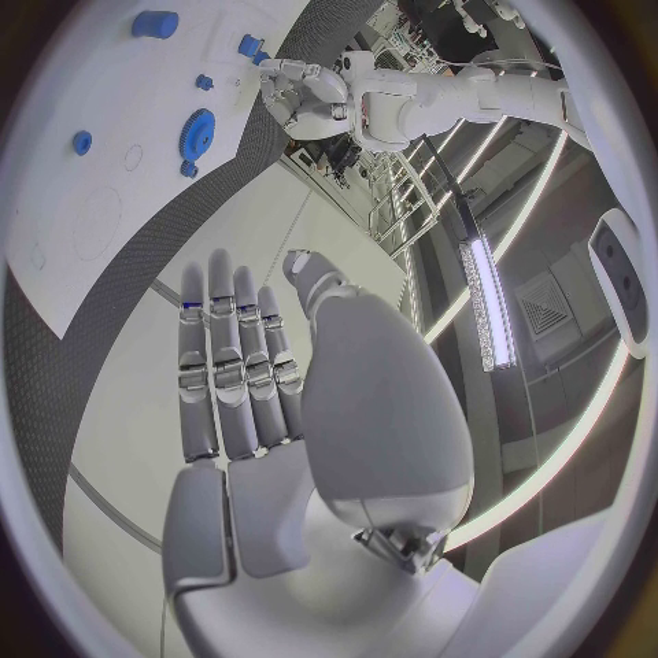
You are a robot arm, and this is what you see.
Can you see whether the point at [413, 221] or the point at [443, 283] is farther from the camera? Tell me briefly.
Probably the point at [413, 221].
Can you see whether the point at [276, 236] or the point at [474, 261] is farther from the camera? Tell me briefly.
Probably the point at [276, 236].
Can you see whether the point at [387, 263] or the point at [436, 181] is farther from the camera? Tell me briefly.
Probably the point at [436, 181].
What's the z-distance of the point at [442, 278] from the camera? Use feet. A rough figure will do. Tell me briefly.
Around 7 ft.
